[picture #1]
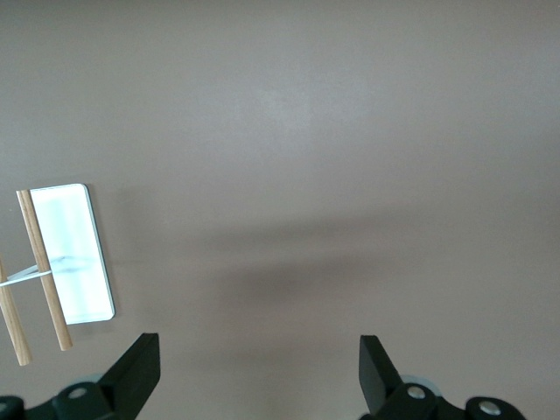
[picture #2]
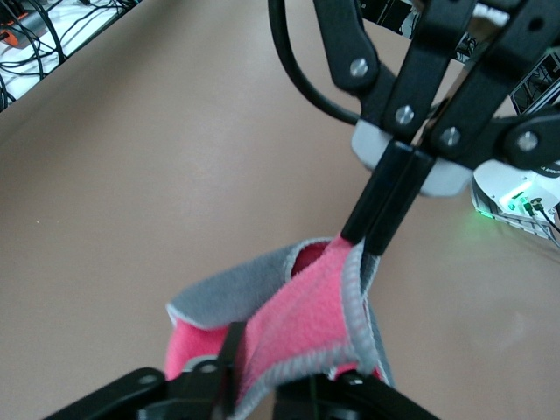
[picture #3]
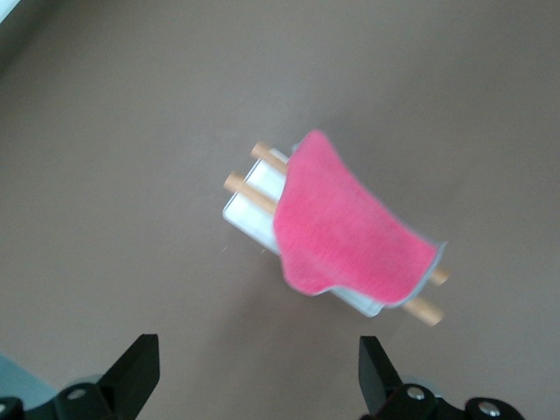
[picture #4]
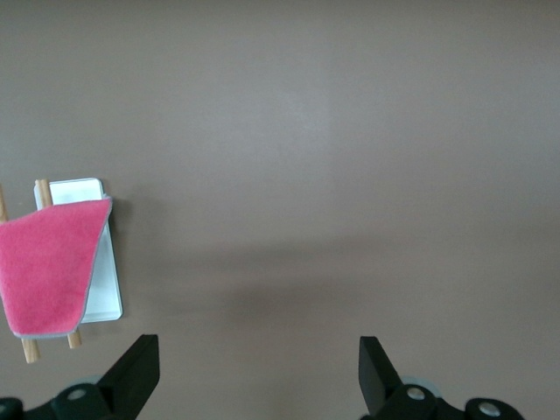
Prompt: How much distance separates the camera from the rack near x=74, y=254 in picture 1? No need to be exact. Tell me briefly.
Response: Roughly 58 cm from the viewpoint.

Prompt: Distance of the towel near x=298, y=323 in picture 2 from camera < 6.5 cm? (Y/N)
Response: N.

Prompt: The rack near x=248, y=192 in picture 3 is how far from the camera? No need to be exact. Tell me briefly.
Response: Maybe 30 cm.

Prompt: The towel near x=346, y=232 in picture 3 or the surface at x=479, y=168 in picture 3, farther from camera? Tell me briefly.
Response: The surface at x=479, y=168 in picture 3 is more distant.

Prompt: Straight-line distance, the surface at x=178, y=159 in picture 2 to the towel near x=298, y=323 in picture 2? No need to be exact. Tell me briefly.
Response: Around 55 cm.

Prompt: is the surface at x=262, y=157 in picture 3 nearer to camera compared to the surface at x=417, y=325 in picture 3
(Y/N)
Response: Y.

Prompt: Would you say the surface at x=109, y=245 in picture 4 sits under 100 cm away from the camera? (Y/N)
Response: Y.

